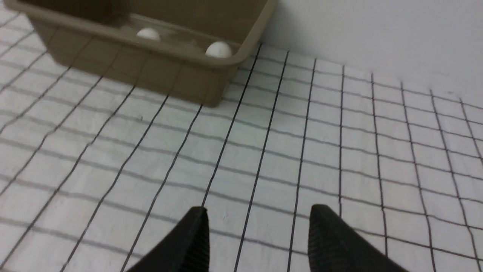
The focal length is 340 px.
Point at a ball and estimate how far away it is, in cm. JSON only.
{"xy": [219, 50], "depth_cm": 48.8}
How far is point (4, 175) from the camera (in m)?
0.347
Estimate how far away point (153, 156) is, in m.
0.387
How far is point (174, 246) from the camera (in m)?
0.089
